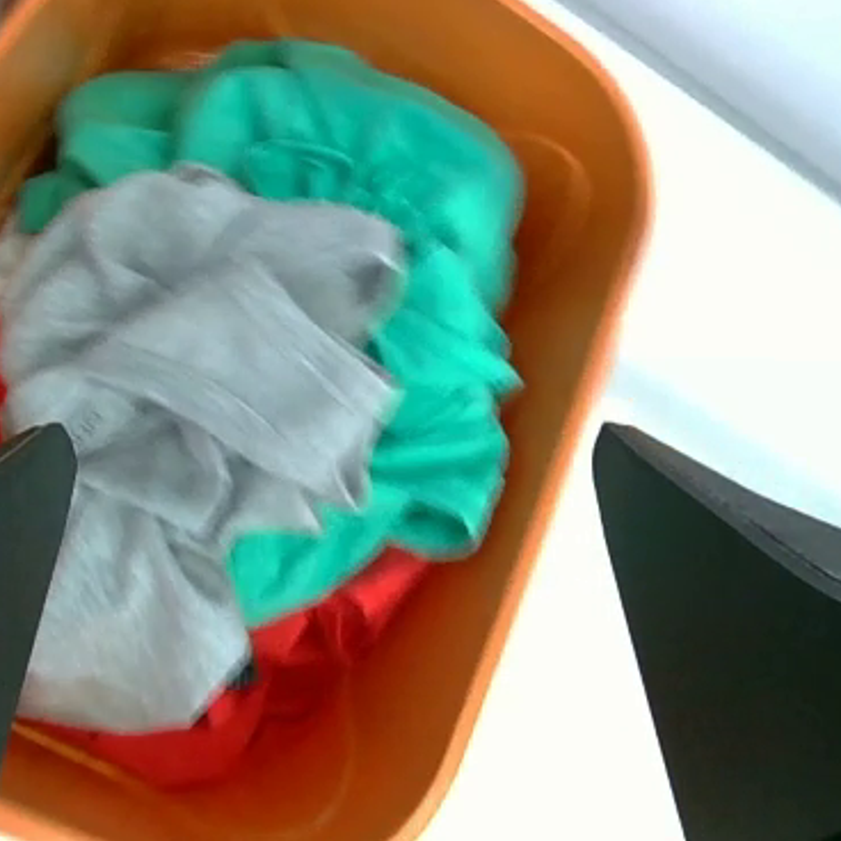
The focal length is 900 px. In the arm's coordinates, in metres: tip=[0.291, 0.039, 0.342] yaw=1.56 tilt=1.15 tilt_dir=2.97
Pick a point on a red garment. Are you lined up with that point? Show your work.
Red garment: at (291, 682)
Spot straight below the gripper: (177, 500)
Error right in the image ≈ 0.071 m
Error up in the image ≈ -0.074 m
Image right, in the arm's axes = (cos(yaw), sin(yaw)) = (cos(1.56), sin(1.56)) = (0.011, 1.000)
Image up, in the arm's axes = (-sin(yaw), cos(yaw)) = (-1.000, 0.011)
Move = error right × image right + error up × image up = 0.071 × (0.011, 1.000) + (-0.074) × (-1.000, 0.011) = (0.075, 0.070) m
New position = tip + move = (0.291, 0.039) + (0.075, 0.070) = (0.366, 0.109) m
Distance to move = √(0.075² + 0.070²) = 0.103 m
Lined up (within 0.02 m)? 0.103 ≥ 0.02, so no
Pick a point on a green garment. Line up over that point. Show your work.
Green garment: at (357, 163)
Spot straight below the gripper: (177, 500)
Error right in the image ≈ 0.074 m
Error up in the image ≈ 0.144 m
Image right, in the arm's axes = (cos(yaw), sin(yaw)) = (cos(1.56), sin(1.56)) = (0.011, 1.000)
Image up, in the arm's axes = (-sin(yaw), cos(yaw)) = (-1.000, 0.011)
Move = error right × image right + error up × image up = 0.074 × (0.011, 1.000) + 0.144 × (-1.000, 0.011) = (-0.143, 0.076) m
New position = tip + move = (0.291, 0.039) + (-0.143, 0.076) = (0.148, 0.115) m
Distance to move = √((-0.143)² + 0.076²) = 0.162 m
Lined up already (within 0.02 m)? 0.162 ≥ 0.02, so no
